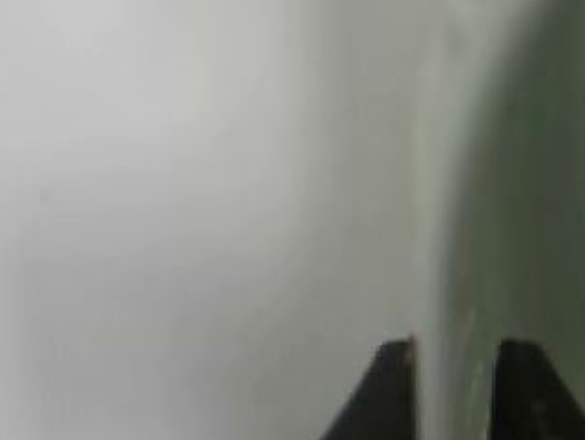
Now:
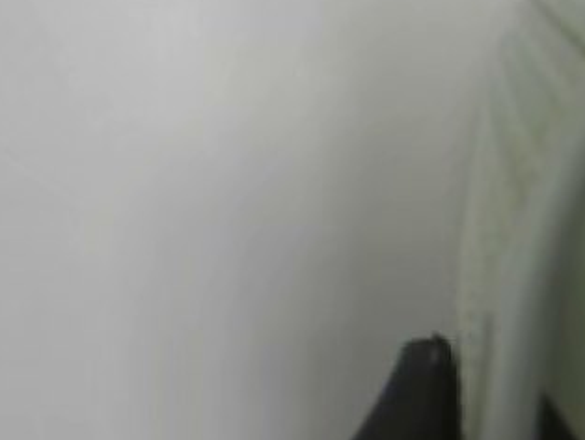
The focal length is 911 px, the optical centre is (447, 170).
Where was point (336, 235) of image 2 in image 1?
out of view
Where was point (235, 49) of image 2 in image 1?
out of view
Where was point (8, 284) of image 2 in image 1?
out of view
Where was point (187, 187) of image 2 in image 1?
out of view
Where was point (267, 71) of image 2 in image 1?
out of view
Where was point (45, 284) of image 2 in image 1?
out of view
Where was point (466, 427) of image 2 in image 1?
on the gripper
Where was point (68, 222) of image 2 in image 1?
out of view
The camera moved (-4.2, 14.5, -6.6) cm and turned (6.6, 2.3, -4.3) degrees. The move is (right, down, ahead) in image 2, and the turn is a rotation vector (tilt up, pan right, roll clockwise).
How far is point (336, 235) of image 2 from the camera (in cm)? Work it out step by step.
Match in image 1: out of view, so can't triangulate
Depth by eye ≈ 23.6 cm
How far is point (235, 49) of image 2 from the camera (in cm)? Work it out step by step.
Match in image 1: out of view, so can't triangulate
Depth by eye ≈ 22.6 cm
